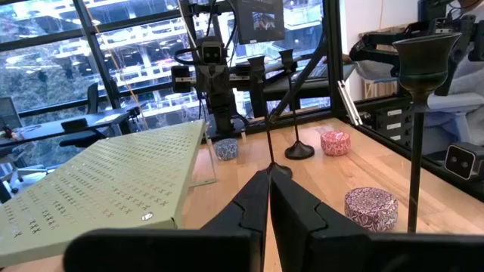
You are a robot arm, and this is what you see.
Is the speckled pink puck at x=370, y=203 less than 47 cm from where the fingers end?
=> Yes
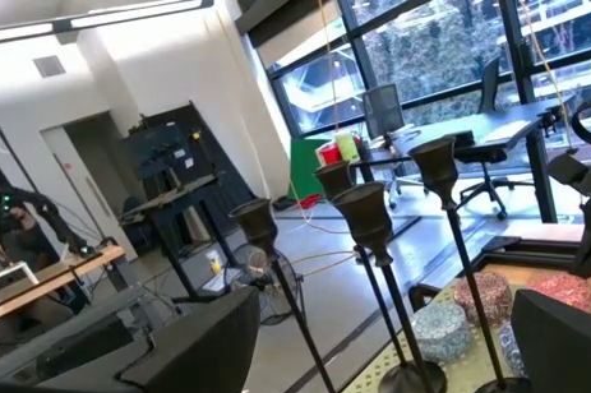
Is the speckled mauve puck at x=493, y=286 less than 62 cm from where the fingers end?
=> Yes
